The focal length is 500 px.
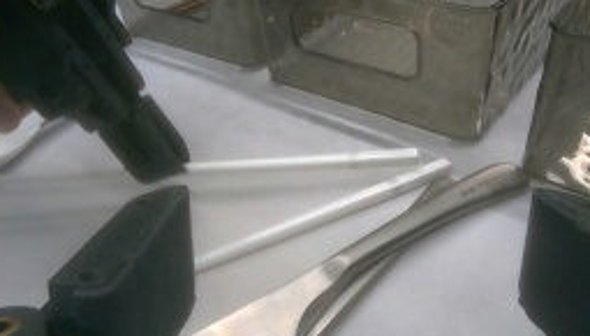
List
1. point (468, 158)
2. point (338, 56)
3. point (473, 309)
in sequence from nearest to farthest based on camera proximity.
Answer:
point (473, 309)
point (468, 158)
point (338, 56)

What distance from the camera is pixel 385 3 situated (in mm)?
246

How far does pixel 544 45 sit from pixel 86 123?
26.2cm

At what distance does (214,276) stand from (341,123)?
0.405 ft

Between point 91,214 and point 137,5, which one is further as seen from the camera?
point 137,5

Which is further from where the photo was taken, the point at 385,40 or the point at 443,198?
the point at 385,40

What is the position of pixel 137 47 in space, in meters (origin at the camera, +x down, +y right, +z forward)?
(-0.097, -0.127, 0.415)

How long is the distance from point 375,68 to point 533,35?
0.09 metres

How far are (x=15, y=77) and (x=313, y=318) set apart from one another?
5.74 inches

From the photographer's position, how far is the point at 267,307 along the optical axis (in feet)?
0.68

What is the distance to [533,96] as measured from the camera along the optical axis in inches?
11.53

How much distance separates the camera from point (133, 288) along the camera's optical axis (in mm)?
73

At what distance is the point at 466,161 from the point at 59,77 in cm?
19.3

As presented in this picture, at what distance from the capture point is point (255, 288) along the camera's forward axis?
21.8cm

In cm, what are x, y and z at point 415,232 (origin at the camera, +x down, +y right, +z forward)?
(2.9, 5.4, 22.3)

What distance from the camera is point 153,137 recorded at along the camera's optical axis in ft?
0.80

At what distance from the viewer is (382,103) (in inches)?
11.38

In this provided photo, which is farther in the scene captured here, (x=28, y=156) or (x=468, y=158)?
(x=28, y=156)

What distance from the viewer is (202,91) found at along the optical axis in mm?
349

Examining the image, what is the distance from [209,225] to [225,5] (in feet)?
0.53

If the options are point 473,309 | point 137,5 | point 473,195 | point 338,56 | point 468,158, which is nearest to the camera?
point 473,309

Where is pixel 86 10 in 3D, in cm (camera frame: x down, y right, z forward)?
(-6.9, -9.1, 22.4)

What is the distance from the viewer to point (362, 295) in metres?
0.21
